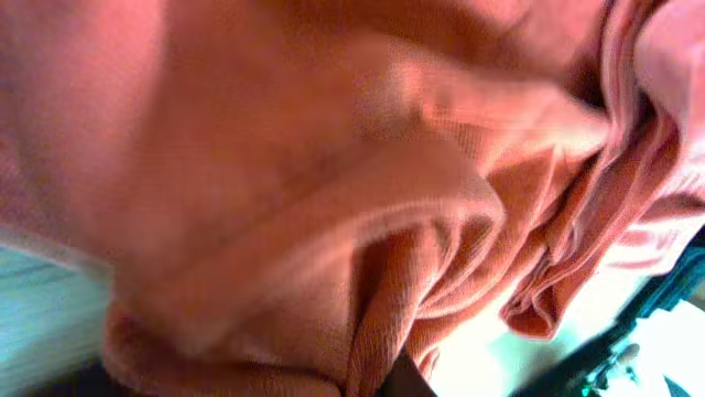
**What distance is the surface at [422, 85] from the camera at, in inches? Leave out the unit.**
4.0

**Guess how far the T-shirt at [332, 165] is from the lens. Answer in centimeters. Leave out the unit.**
9.0

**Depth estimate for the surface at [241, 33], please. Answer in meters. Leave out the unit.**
0.079

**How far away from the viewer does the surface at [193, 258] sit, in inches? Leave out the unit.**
3.2

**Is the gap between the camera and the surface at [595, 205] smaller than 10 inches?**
Yes.

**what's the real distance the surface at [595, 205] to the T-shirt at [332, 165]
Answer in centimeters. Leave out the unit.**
16.9

